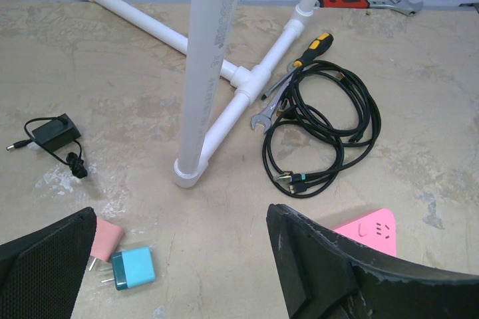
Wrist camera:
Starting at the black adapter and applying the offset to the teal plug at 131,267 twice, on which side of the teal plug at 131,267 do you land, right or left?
right

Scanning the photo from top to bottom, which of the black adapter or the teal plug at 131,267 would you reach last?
the teal plug

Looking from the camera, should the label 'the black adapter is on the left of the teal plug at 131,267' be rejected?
no

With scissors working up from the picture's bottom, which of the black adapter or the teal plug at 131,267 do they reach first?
the teal plug

